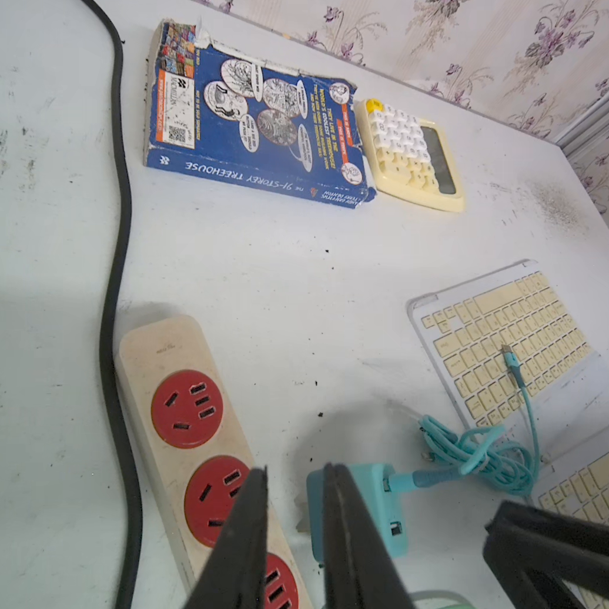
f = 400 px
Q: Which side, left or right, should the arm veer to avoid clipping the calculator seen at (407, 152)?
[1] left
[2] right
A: [1]
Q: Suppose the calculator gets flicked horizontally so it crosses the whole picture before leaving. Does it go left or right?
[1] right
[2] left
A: [2]
